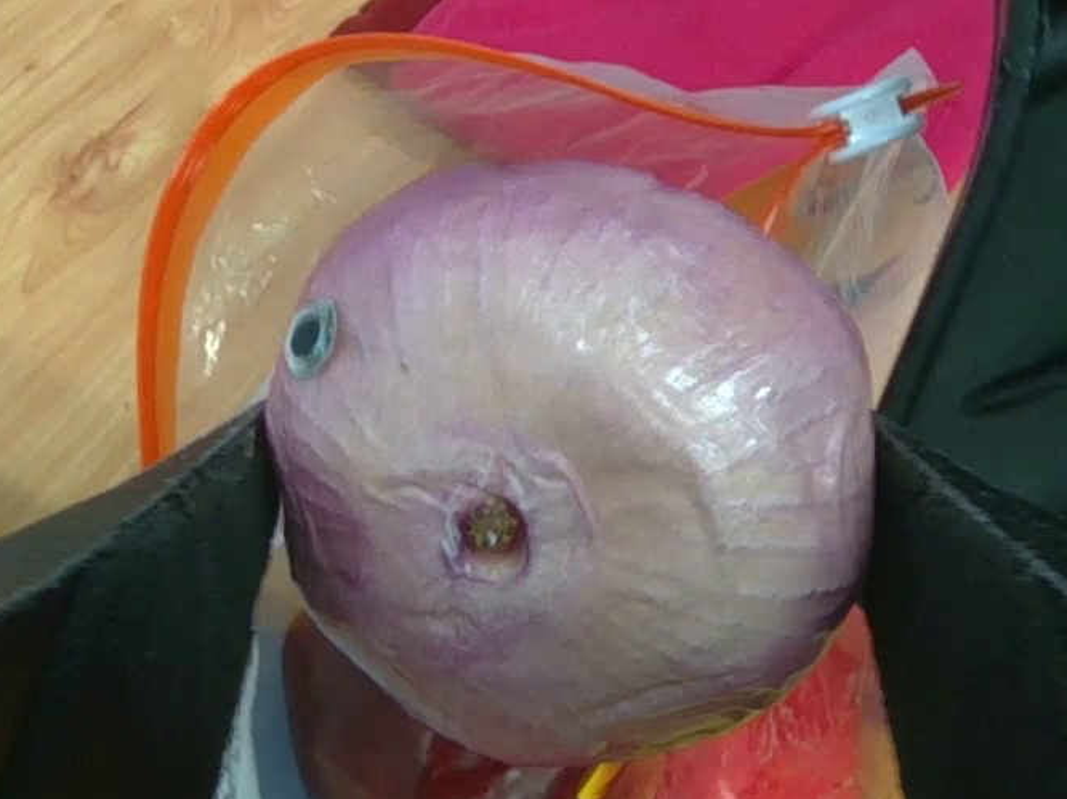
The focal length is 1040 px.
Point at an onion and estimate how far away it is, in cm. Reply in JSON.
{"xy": [572, 407], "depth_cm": 11.3}
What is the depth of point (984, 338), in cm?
13.8
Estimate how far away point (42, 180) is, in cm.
42.7
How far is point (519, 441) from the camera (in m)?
0.115
